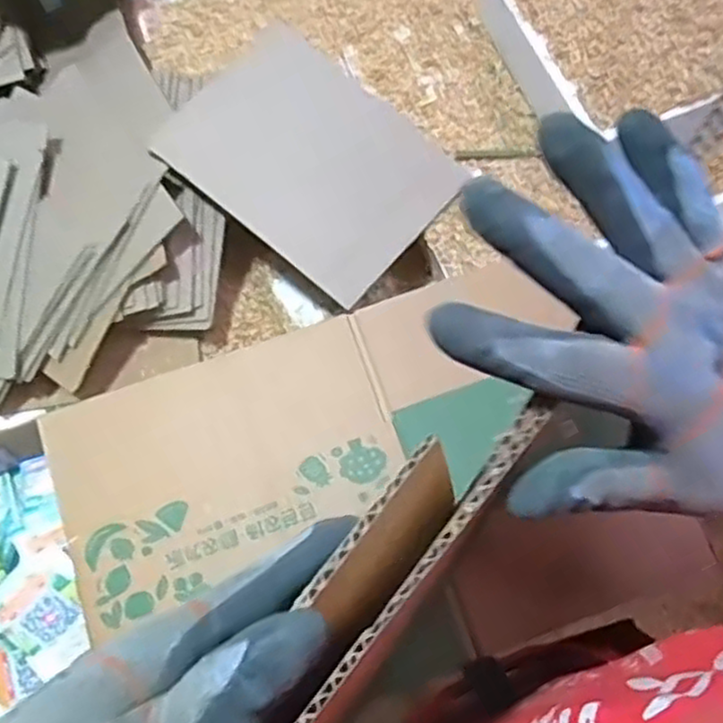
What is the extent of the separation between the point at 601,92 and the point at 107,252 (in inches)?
17.69

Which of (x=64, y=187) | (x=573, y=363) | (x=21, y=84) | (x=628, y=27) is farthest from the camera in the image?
(x=21, y=84)

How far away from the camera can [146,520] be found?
1.716 ft

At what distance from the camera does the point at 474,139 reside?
0.70 m

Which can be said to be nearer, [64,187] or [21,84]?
[64,187]

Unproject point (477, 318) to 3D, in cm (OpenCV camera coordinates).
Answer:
(3.8, -1.3, 22.6)

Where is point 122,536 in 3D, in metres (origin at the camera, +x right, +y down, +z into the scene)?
(-0.168, 0.127, 0.520)

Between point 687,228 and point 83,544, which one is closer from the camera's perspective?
point 687,228

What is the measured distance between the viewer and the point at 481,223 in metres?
0.23

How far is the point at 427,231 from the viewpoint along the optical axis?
0.66 m

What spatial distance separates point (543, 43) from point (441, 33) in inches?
5.82

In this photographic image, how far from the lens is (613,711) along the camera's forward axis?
28.1 cm

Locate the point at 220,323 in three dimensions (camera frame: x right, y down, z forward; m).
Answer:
(-0.130, -0.033, 0.703)

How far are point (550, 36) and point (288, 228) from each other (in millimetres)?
287

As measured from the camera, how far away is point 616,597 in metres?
0.46

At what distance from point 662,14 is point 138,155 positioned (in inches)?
18.85

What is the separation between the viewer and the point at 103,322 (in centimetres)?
67.1

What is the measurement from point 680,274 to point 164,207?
50.9 centimetres

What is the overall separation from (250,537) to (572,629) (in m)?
0.23

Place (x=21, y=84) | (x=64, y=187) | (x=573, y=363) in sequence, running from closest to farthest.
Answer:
(x=573, y=363) → (x=64, y=187) → (x=21, y=84)

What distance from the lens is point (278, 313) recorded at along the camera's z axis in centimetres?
72.5

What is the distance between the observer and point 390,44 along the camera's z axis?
2.492 ft

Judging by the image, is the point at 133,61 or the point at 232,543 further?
the point at 133,61
